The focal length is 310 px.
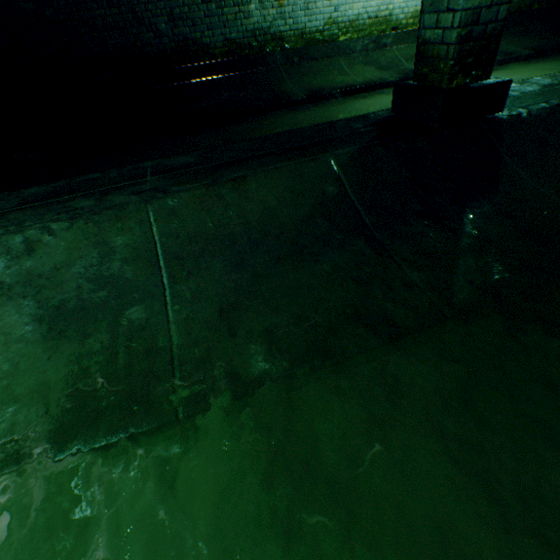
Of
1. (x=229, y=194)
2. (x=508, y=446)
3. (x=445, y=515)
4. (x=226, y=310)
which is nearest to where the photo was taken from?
(x=445, y=515)

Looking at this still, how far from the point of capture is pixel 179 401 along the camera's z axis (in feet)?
4.25

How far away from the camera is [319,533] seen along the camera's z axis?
1021mm

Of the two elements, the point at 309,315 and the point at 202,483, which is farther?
the point at 309,315

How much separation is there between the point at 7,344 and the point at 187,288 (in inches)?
34.8

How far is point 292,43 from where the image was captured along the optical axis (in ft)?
19.8

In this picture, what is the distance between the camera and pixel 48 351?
5.04 feet

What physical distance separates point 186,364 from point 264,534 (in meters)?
0.69

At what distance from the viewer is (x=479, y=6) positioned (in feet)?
6.60

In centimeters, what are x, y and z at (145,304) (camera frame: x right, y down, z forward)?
(-71, 13, 167)

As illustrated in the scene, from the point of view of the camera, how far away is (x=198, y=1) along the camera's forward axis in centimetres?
527

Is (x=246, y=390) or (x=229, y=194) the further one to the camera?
(x=229, y=194)

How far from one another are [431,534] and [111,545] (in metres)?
1.04

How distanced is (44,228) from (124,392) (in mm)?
1176

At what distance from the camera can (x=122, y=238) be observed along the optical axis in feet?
6.11

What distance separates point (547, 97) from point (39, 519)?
14.0 feet

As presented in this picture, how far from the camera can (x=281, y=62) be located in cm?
609

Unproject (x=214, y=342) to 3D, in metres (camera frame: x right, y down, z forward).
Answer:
(-0.31, 0.29, 1.49)

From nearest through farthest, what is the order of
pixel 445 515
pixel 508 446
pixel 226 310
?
pixel 445 515
pixel 508 446
pixel 226 310

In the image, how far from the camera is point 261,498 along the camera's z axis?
1116 millimetres

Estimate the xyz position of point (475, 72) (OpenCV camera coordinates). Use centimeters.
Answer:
(149, -158, 229)

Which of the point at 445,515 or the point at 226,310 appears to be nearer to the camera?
the point at 445,515

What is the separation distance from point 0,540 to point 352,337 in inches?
58.1
